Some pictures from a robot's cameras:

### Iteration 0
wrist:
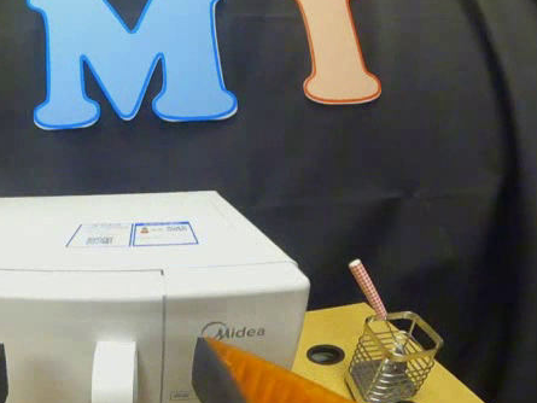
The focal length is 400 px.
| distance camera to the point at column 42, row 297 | 0.155 m |
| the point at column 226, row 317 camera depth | 0.182 m |
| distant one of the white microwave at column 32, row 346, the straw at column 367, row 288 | the straw |

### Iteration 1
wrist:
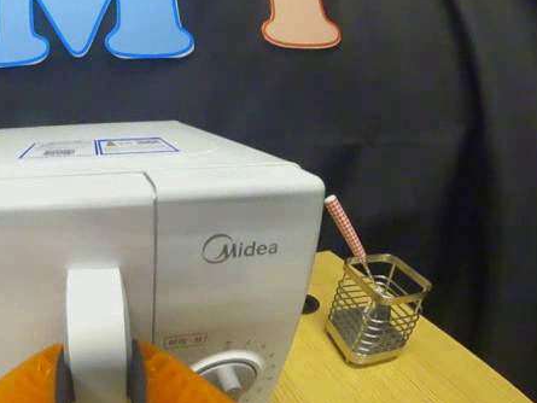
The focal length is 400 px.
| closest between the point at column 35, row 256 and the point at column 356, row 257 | the point at column 35, row 256 |
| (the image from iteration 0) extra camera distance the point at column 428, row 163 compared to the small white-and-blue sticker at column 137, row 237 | 0.434 m |
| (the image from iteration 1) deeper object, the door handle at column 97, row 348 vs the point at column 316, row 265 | the point at column 316, row 265 |

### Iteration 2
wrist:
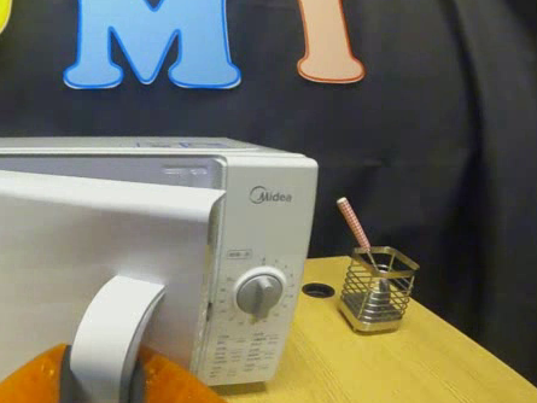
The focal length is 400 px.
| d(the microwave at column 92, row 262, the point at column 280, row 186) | 0.176 m |

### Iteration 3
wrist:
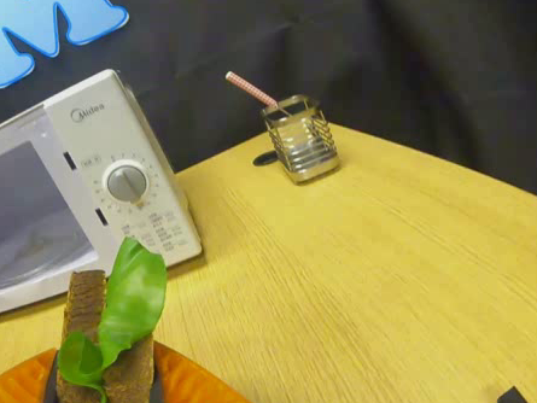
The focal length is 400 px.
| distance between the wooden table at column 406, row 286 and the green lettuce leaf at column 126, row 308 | 0.237 m |
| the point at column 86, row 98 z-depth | 0.321 m |

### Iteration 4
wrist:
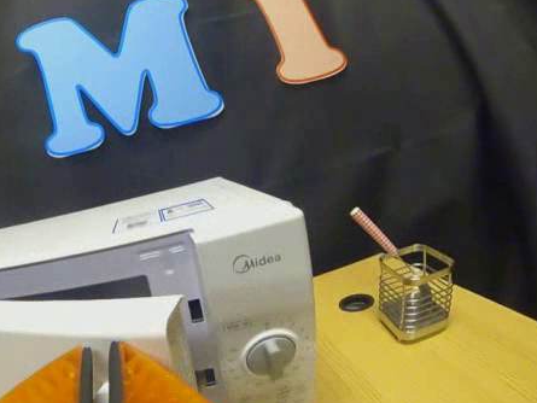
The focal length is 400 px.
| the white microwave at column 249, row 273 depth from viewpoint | 0.259 m |
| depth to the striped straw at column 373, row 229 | 0.503 m |
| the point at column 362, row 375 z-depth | 0.398 m |

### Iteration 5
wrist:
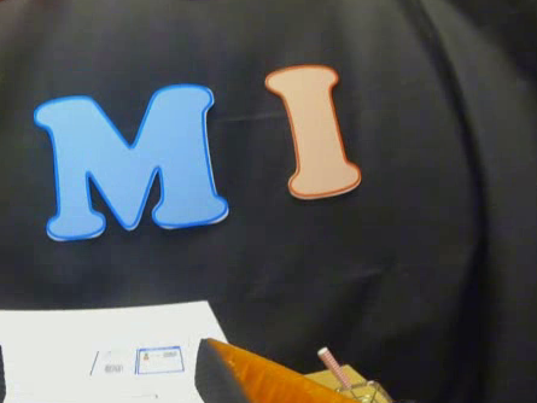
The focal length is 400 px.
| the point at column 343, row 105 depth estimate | 0.769 m |
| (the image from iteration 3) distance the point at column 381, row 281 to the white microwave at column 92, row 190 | 0.283 m |
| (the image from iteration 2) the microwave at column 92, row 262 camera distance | 0.131 m |
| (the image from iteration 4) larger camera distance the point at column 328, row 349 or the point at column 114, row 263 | the point at column 328, row 349 |
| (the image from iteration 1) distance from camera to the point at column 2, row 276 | 0.111 m |
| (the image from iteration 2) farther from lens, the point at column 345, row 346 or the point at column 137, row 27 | the point at column 137, row 27 |
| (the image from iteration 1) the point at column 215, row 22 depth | 0.552 m |
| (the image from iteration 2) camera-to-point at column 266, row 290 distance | 0.298 m |
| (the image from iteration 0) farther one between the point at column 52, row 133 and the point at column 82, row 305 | the point at column 52, row 133 |
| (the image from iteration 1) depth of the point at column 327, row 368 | 0.376 m |
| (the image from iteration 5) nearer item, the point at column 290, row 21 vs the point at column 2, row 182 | the point at column 2, row 182 |
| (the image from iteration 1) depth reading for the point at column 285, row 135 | 0.627 m |
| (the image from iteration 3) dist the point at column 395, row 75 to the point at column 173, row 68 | 0.463 m |
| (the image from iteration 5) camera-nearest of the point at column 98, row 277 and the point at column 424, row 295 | the point at column 98, row 277 |
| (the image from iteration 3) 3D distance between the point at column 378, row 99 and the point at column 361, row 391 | 0.717 m |
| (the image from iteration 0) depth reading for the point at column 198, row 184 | 0.608 m |
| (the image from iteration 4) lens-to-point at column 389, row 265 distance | 0.500 m |
